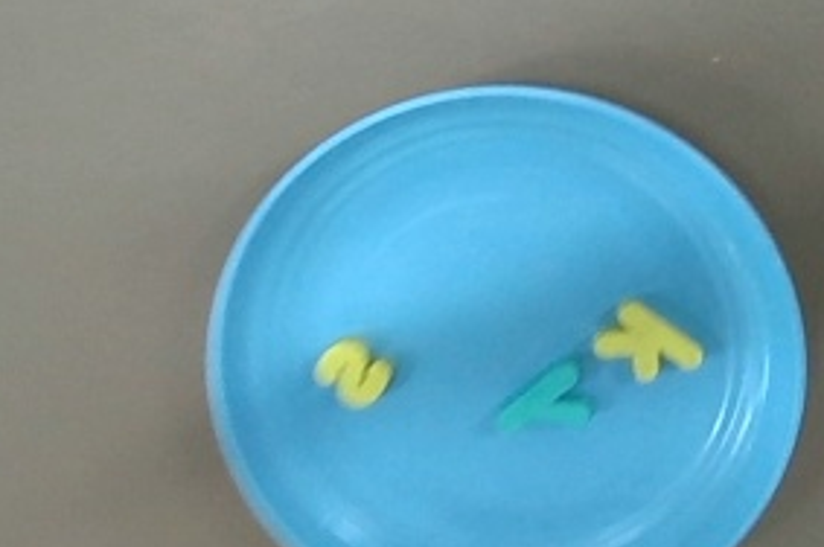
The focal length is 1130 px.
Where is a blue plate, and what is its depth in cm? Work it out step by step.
Position in the image: (473, 231)
Opposite edges: (208, 365), (802, 365)
Span in pixels = 802 - 208 = 594 px
True span: about 19.6 cm
Distance = focal length * true span / span in pixels = 1130 * 19.6 / 594 = 37.3 cm
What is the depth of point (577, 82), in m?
0.373
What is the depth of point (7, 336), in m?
0.412
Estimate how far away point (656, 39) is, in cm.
36.7
